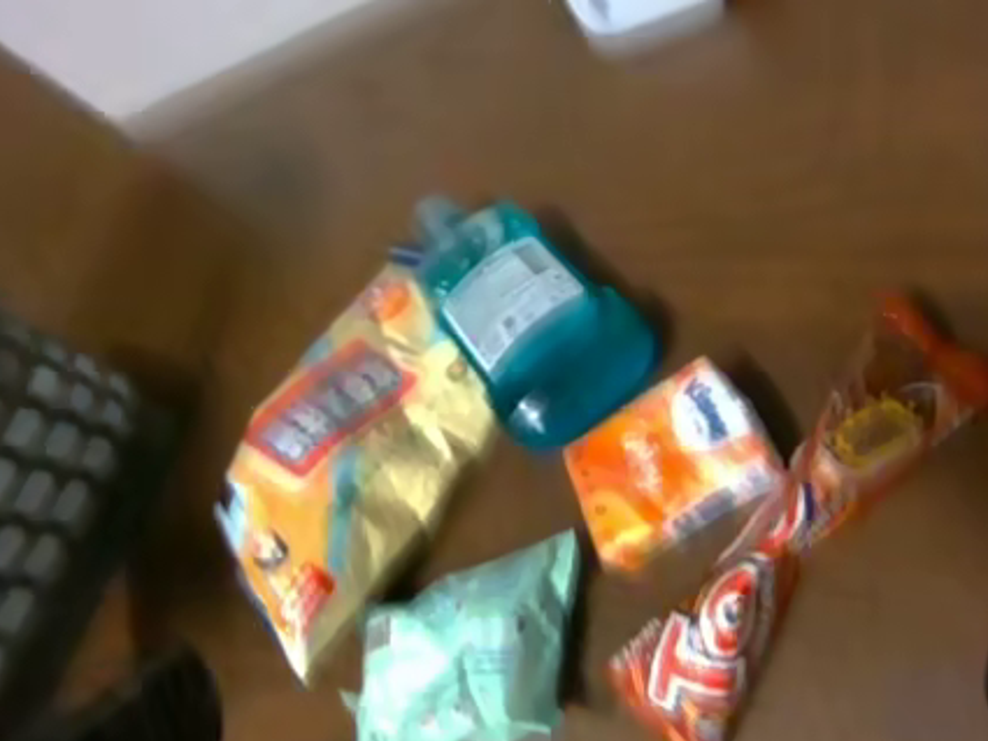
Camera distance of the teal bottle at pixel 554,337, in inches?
Depth: 13 in.
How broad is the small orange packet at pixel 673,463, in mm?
I'd say 73 mm.
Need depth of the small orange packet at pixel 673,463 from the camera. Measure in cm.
Approximately 28 cm.
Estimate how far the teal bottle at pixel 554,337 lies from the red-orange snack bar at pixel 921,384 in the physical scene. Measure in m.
Around 0.15 m, point to point.
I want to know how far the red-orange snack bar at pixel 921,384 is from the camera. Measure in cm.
Around 24 cm.
